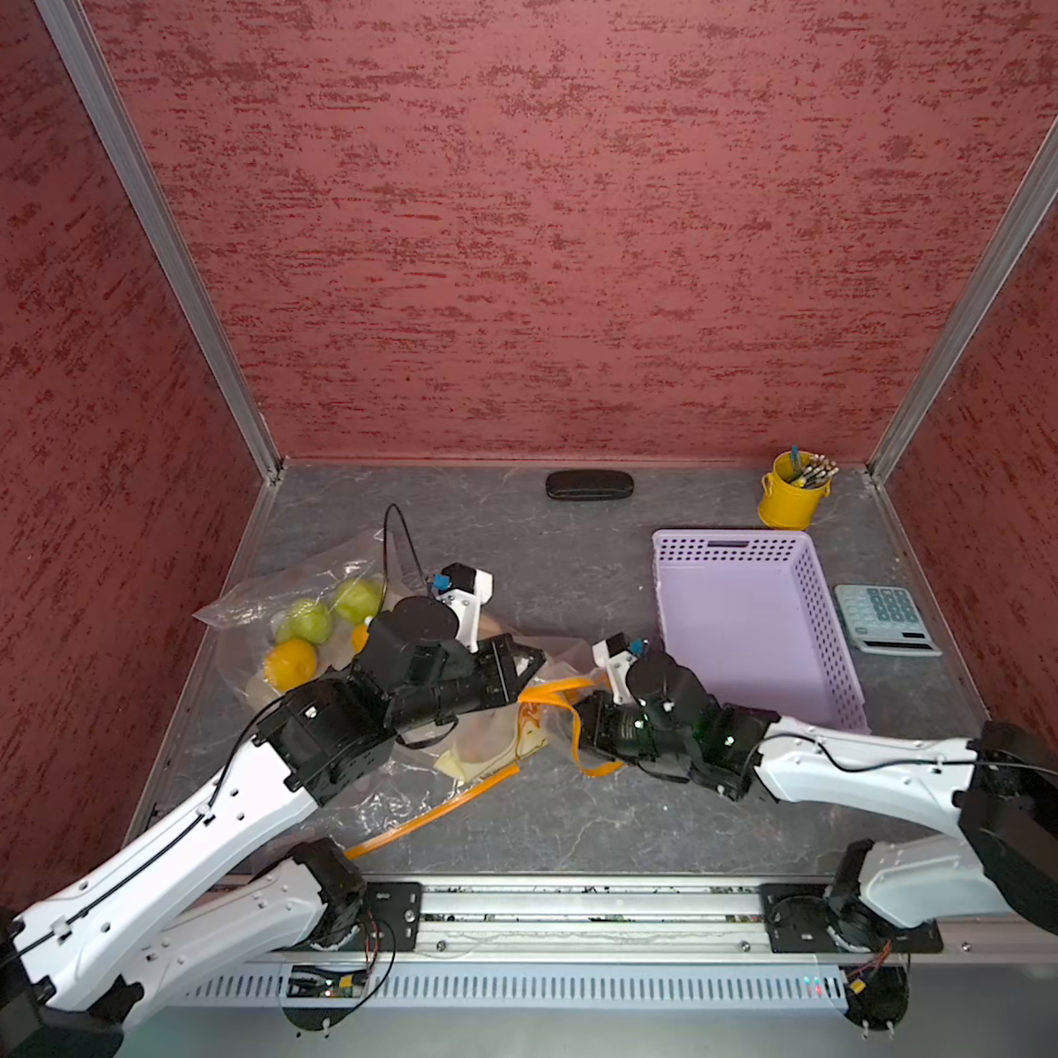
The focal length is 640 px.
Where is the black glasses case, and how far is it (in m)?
(570, 482), 1.181 m
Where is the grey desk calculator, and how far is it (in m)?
(880, 620), 1.001 m
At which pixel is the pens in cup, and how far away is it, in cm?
(808, 470), 99.7 cm
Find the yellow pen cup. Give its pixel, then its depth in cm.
(790, 495), 107.5 cm
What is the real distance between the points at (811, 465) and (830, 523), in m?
0.196
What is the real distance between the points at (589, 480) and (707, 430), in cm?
24.3
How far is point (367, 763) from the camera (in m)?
0.509
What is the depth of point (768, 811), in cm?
83.9
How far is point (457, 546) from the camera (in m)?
1.112
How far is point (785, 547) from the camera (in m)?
1.044
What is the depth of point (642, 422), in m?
1.183
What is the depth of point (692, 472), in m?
1.230
